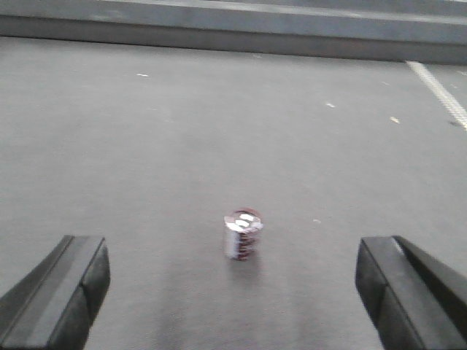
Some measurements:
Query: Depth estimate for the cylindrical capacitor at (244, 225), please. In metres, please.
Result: 0.336 metres
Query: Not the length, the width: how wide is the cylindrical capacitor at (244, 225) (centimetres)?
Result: 3.2 centimetres
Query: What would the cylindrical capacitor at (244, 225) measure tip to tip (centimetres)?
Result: 4.9 centimetres
